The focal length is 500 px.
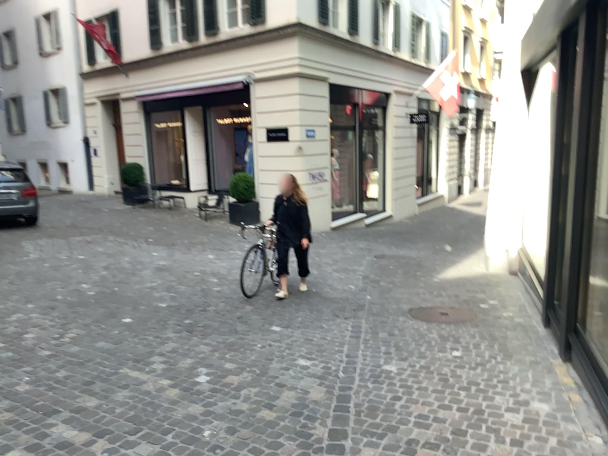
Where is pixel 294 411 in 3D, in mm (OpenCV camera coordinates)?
(-28, 1159, 3189)

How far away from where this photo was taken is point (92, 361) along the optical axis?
156 inches

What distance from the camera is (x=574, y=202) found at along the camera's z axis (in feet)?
12.2

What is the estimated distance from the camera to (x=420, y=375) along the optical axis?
3.72 meters

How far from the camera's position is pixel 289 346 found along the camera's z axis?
4.43 m

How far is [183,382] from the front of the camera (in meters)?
3.60

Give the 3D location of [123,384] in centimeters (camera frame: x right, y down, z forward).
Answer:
(-123, 110, 352)

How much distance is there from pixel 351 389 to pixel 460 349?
3.97ft

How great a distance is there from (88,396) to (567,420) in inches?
118

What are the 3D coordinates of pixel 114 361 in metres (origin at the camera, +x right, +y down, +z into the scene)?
(-1.46, 1.05, 3.97)

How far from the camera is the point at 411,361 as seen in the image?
4023mm

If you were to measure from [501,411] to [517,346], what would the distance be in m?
1.28

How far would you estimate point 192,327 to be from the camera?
4.89 metres

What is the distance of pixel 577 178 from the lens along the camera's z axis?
3686 millimetres

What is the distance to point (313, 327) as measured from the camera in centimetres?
500
